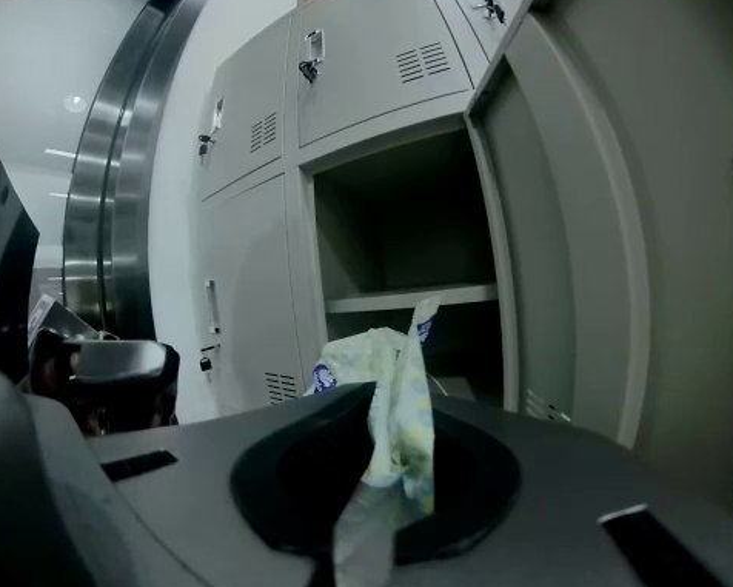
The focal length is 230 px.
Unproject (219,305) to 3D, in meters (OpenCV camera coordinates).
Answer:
(-0.293, 0.028, 0.428)

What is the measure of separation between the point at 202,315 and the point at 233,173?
30.8cm

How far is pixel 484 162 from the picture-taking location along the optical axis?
20.9cm

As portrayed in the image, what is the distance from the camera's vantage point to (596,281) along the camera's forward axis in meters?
0.102

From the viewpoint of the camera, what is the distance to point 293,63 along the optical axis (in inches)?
12.29

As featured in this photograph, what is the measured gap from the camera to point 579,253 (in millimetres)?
112

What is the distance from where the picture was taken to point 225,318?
42.1 cm

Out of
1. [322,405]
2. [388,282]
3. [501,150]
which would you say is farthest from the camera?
[388,282]

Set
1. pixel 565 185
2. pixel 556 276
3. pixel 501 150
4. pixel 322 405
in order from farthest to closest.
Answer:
pixel 501 150, pixel 556 276, pixel 565 185, pixel 322 405

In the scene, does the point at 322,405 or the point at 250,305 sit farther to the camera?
the point at 250,305

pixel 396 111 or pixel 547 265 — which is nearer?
pixel 547 265

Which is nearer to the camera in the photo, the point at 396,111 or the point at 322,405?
the point at 322,405

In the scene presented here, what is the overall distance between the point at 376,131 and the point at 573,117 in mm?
235

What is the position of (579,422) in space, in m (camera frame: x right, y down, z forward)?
(0.152, 0.099, 0.121)

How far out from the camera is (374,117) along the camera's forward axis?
0.854 feet

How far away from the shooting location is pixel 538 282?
0.583 feet

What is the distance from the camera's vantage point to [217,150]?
0.414 m

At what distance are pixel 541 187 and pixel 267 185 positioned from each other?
38.0 cm

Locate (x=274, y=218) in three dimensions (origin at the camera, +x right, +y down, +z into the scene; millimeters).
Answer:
(-146, -117, 345)

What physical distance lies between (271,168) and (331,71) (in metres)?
0.190

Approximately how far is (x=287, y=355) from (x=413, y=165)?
0.375 m

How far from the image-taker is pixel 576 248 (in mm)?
114

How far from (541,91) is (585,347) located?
179 millimetres
